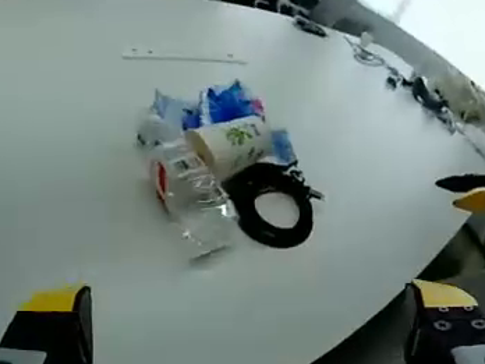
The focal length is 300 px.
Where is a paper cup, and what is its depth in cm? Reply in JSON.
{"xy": [230, 147], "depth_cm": 31.0}
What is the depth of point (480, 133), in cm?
112.5
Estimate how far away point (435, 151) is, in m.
0.715
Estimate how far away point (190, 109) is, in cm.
44.4
